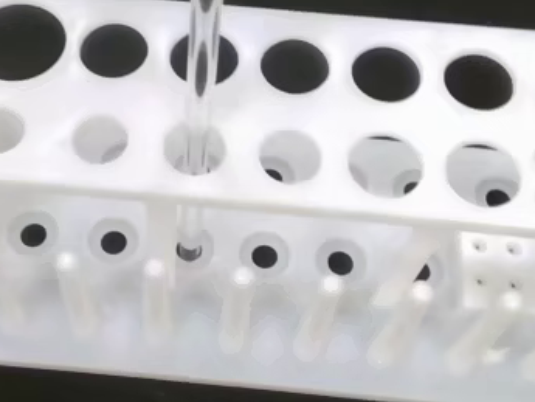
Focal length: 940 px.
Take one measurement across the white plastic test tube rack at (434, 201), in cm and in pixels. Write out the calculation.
Real size ~ 13.1 cm
Edge pixels: (282, 389), (314, 15)
Size in the image = sqrt((314 - 282)**2 + (389 - 15)**2) = 375 px
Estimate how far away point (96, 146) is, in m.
0.288
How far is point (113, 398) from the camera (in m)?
0.332
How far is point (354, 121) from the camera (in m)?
0.285
